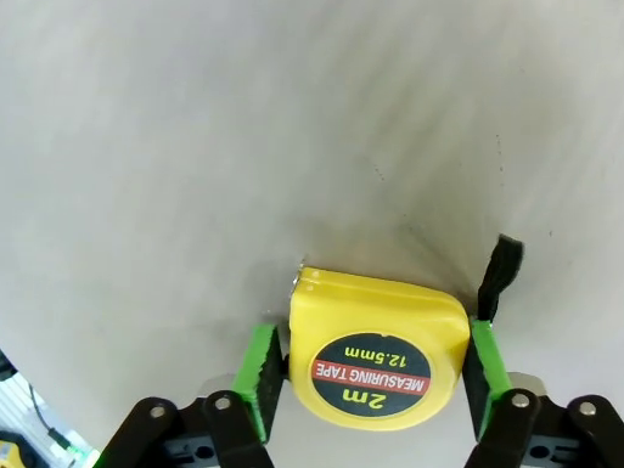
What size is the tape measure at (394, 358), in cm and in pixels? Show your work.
Physical span: about 5.4 cm
Opposite edges: (290, 341), (460, 369)
Span in the image = sqrt((460 - 290)^2 + (369 - 341)^2) = 172 px
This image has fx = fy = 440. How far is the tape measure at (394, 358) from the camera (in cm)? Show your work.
Depth = focal length * physical span / span in the image = 440 * 5.4 / 172 = 13.8 cm
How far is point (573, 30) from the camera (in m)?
0.114
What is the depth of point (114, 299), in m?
0.155
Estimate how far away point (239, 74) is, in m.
0.122
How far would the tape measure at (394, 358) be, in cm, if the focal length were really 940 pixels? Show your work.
Depth = focal length * physical span / span in the image = 940 * 5.4 / 172 = 29.5 cm
